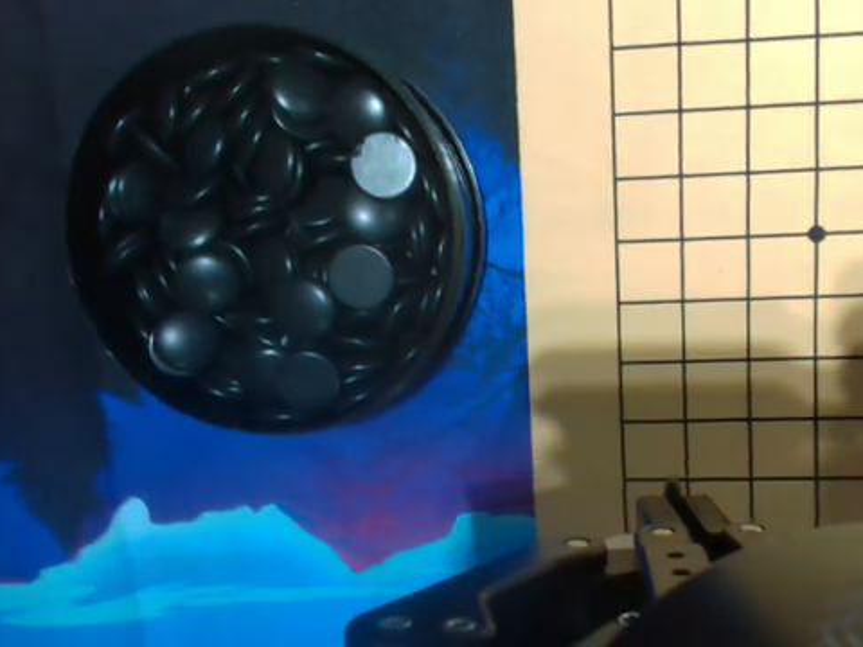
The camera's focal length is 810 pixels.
What would you say the width of the round black bowl at column 274, row 227 is? Roughly is fine. Tell me briefly. Approximately 14 cm.
Please report the distance between the lens and the round black bowl at column 274, row 227. Roughly is fine. Answer in a sentence. The camera is 27 cm from the round black bowl at column 274, row 227.
